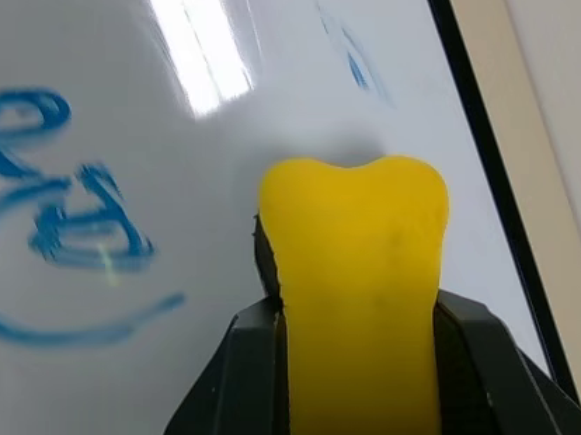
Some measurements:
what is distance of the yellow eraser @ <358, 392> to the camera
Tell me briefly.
Estimated at 8.0 cm.
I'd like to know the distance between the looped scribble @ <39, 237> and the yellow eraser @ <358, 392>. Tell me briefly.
Roughly 6.8 cm in a straight line.
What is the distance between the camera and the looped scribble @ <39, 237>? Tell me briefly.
Estimated at 10.8 cm.
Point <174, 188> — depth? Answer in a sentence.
The depth is 11.1 cm.
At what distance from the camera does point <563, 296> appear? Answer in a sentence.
Its depth is about 12.5 cm.
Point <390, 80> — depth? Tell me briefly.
11.8 cm, roughly.
